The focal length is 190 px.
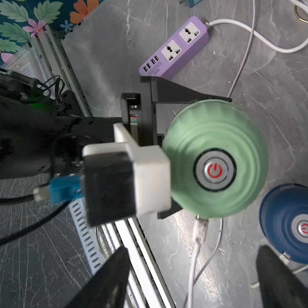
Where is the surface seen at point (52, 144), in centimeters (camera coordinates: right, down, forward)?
(-8.8, -0.9, 18.8)

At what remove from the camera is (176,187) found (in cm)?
13.9

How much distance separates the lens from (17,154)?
15.8 centimetres

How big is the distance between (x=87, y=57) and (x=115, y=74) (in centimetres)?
10.8

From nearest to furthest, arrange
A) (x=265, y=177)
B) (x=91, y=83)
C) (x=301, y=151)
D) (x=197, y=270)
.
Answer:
(x=265, y=177)
(x=301, y=151)
(x=197, y=270)
(x=91, y=83)

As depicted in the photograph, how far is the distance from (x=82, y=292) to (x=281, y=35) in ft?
1.48

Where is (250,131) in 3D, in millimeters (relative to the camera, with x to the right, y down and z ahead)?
(66, -14, 119)

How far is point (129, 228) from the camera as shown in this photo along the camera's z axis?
414 millimetres

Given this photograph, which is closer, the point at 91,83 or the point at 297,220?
the point at 297,220

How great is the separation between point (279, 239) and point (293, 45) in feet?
1.07

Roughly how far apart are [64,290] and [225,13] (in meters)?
0.65

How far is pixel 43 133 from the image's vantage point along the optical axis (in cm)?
17.9

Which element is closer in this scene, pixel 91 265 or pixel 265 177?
pixel 265 177

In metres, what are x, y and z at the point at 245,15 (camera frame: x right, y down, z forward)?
(0.188, -0.267, 0.359)

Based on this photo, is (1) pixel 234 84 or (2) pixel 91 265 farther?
(2) pixel 91 265

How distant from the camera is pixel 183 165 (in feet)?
0.43

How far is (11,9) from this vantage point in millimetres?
540

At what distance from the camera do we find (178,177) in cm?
13.5

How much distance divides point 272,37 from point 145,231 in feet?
1.44

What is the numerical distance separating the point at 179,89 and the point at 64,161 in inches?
5.11

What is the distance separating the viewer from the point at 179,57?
378 millimetres

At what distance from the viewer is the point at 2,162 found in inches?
5.94

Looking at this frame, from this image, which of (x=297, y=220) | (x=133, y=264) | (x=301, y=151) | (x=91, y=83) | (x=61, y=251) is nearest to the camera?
(x=297, y=220)
